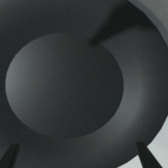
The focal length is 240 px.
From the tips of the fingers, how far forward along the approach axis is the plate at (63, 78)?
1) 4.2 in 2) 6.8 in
1
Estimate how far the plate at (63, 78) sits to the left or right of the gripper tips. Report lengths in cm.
Left 1.5 cm
